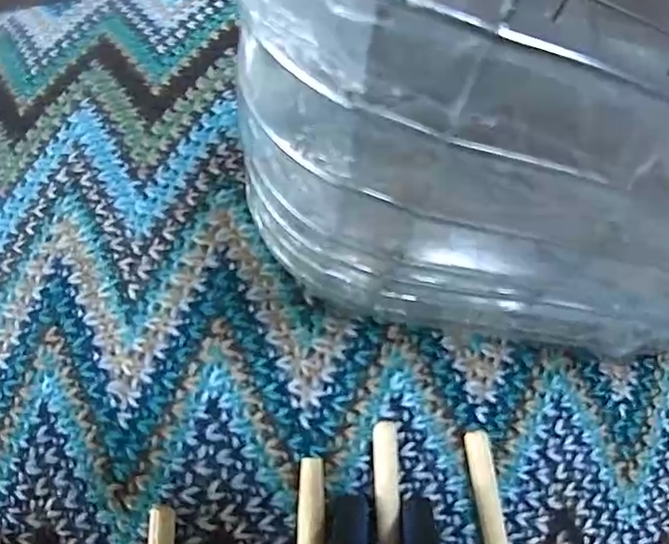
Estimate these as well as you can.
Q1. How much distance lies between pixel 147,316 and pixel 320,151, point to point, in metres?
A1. 0.069

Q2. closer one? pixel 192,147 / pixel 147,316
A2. pixel 147,316

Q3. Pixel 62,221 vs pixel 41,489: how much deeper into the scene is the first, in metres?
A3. 0.030

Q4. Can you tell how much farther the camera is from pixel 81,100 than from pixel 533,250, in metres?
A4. 0.064

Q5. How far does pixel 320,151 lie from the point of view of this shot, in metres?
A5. 0.082

